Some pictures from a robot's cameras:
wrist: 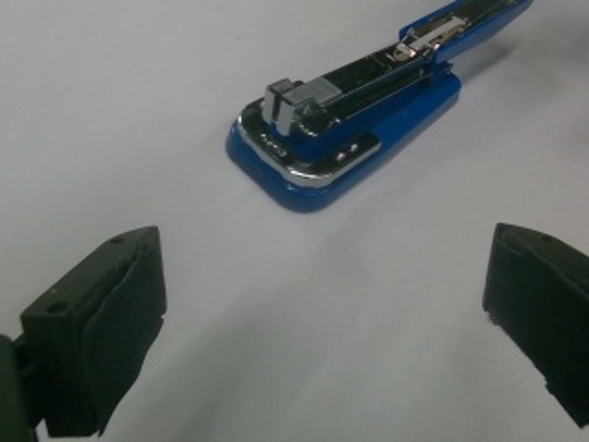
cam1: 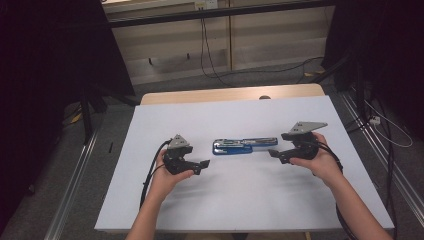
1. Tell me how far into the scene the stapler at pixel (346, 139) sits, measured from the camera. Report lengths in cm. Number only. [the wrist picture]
17.6
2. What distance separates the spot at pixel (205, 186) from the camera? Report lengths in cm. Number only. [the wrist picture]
17.0
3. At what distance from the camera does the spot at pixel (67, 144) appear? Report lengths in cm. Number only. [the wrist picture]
17.3
